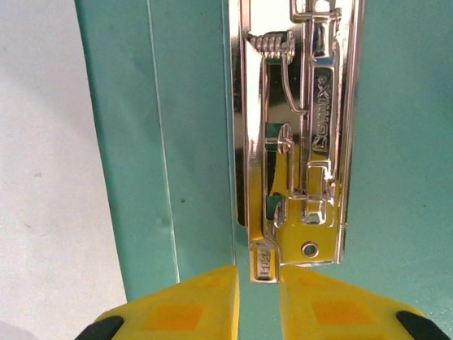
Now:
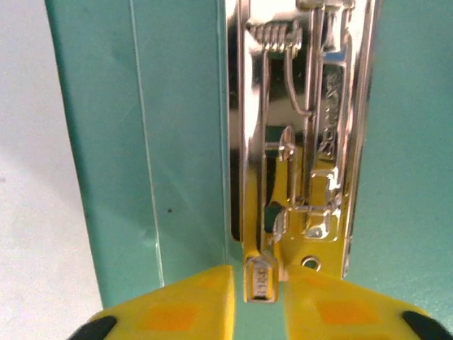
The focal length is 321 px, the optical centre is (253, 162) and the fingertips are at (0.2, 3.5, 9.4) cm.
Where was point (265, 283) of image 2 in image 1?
[268, 264]
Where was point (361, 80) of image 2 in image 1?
[349, 81]
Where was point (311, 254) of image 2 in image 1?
[310, 239]
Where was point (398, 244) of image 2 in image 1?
[390, 230]
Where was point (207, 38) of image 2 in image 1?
[214, 48]
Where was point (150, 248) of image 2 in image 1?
[165, 235]
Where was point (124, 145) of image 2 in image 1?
[142, 142]
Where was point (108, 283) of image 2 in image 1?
[129, 266]
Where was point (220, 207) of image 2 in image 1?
[228, 198]
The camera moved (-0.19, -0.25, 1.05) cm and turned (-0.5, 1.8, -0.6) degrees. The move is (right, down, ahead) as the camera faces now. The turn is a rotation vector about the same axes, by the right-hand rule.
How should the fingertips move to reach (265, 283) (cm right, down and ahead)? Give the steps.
Same point in image 1: (268, 264)
Lens distortion: small
Corrected for the turn = (268, 264) rotated by (0.5, -1.8, 0.6) degrees = (257, 261)
Disparity in y = 261 - 283 = -22 px
Pixels from centre = 261 - 162 = 99 px
Depth = (focal length * move down - pixels from centre * move ahead) / disparity = (321 * (-0.25) - 99 * 1.05) / (-22) = (-80.25 - 103.95) / (-22) = -184.2 / (-22) = 8.4 cm
Right of the camera = (x - centre x) * depth / focal length = (265 - 253) * 8.4 / 321 = 0.3 cm
Down from the camera = (y - centre y) * depth / focal length = (283 - 162) * 8.4 / 321 = 3.2 cm
From the fingertips = (right, down, depth) - fingertips = (0.3, 3.2, 8.4) - (0.2, 3.5, 9.4) = (0.1, -0.3, -1.0) cm
Would closing now pinch that exact spot? yes
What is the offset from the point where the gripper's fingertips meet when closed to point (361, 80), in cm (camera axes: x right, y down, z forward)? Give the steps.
Same point in image 1: (349, 81)
Lens distortion: small
Corrected for the turn = (349, 81) rotated by (0.5, -1.8, 0.6) degrees = (339, 80)
Disparity in x = 339 - 361 = -22 px
Pixels from centre = 339 - 253 = 86 px
Depth = (focal length * move right - pixels from centre * move ahead) / disparity = (321 * (-0.19) - 86 * 1.05) / (-22) = (-60.99 - 90.3) / (-22) = -151.29 / (-22) = 6.9 cm
Right of the camera = (x - centre x) * depth / focal length = (361 - 253) * 6.9 / 321 = 2.3 cm
Down from the camera = (y - centre y) * depth / focal length = (80 - 162) * 6.9 / 321 = -1.8 cm
From the fingertips = (right, down, depth) - fingertips = (2.3, -1.8, 6.9) - (0.2, 3.5, 9.4) = (2.1, -5.3, -2.5) cm
Would closing now pinch that exact spot? no
